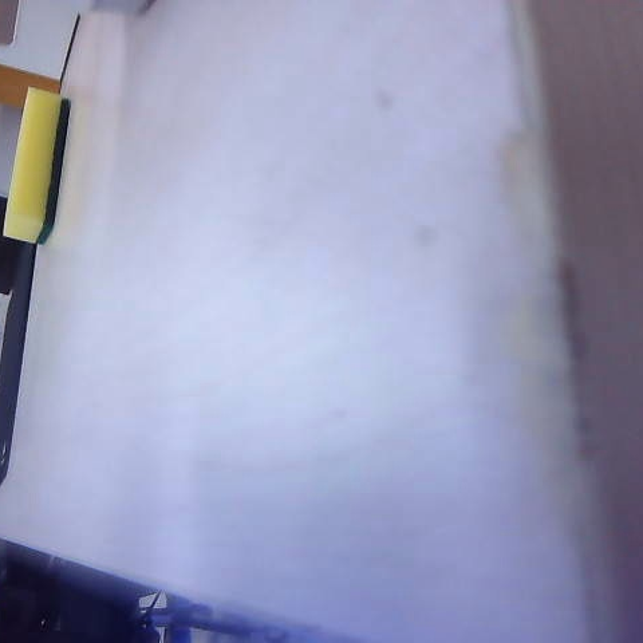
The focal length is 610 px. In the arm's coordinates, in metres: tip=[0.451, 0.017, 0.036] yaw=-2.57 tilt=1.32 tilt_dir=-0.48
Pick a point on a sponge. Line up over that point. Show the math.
Sponge: pixel (32, 197)
Where the gripper would land: (223, 557)
Error right in the picture ≈ -0.317 m
Error up in the picture ≈ 0.267 m
Picture right, in the arm's axes = (cos(yaw), sin(yaw)) = (cos(-2.57), sin(-2.57)) = (-0.841, -0.541)
Picture up, in the arm's axes = (-sin(yaw), cos(yaw)) = (0.541, -0.841)
Move = error right * picture right + error up * picture up = -0.317 * (-0.841, -0.541) + 0.267 * (0.541, -0.841) = (0.411, -0.053) m
Target = tip + move = (0.451, 0.017) + (0.411, -0.053) = (0.862, -0.036) m
Length of the move = sqrt(0.411^2 + (-0.053)^2) = 0.414 m
Already lined up (within 0.02 m)? 0.414 >= 0.02, so no
